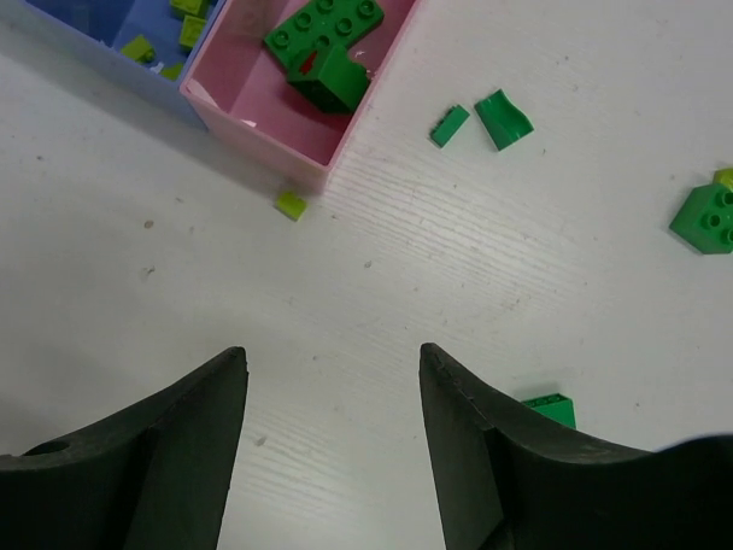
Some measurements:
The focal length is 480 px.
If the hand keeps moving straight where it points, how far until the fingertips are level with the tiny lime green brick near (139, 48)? 0.188m
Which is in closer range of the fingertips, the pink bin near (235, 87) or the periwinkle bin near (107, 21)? the pink bin
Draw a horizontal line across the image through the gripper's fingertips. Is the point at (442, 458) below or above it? below
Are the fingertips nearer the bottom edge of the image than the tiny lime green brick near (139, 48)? yes
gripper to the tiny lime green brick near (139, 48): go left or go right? left
